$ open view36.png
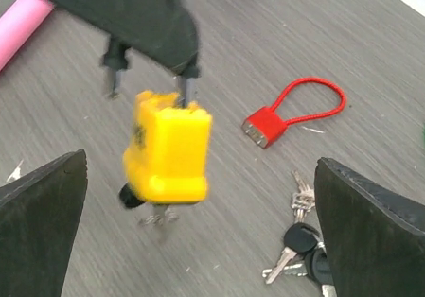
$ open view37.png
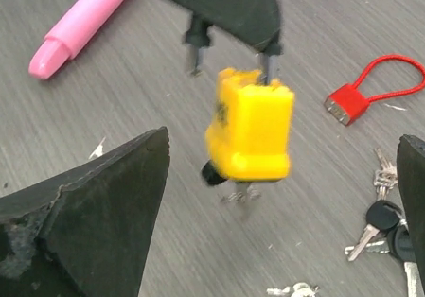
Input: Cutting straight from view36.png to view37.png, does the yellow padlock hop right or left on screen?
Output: right
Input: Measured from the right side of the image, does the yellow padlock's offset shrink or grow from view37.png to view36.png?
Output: grow
